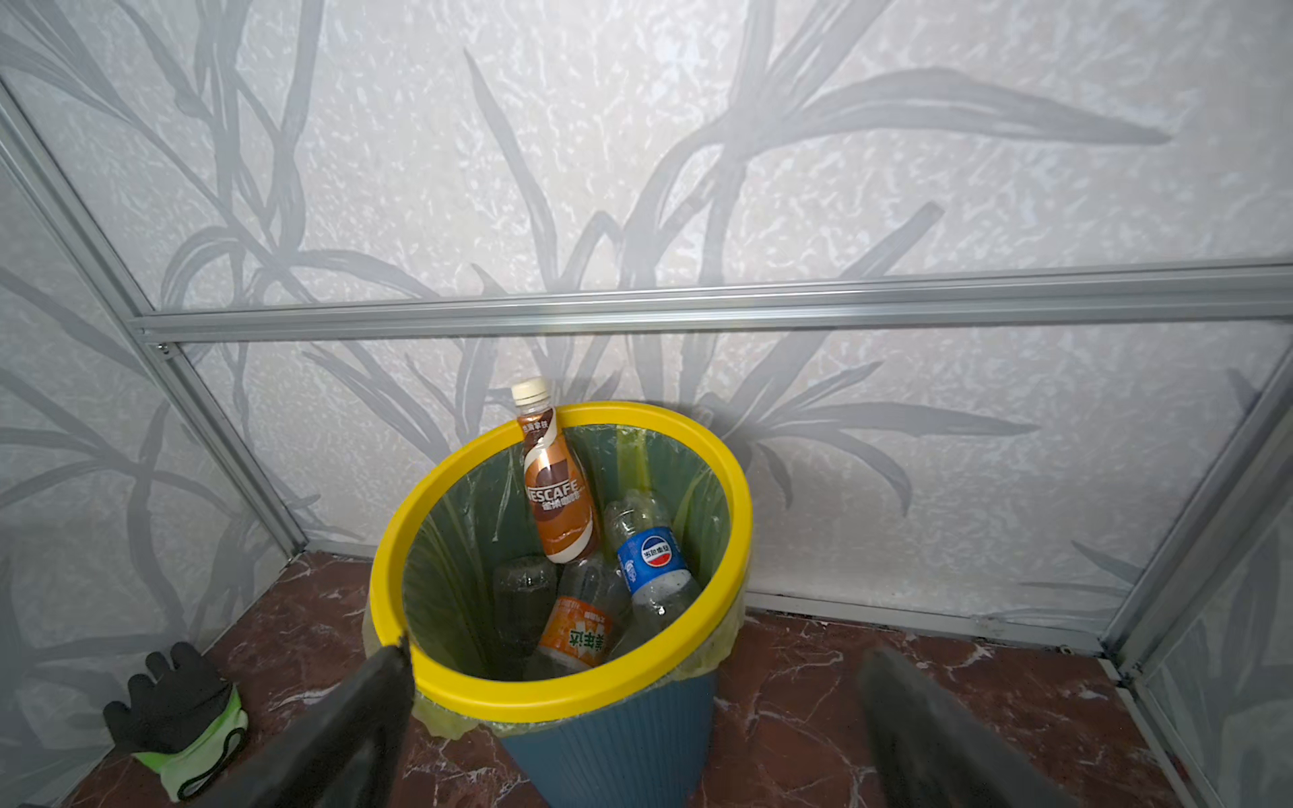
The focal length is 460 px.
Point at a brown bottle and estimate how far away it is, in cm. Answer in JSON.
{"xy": [559, 492], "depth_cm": 41.5}
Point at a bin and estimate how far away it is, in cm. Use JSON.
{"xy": [603, 733], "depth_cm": 28.5}
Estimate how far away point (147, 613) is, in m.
0.638
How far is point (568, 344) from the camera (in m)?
0.506
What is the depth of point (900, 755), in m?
0.081
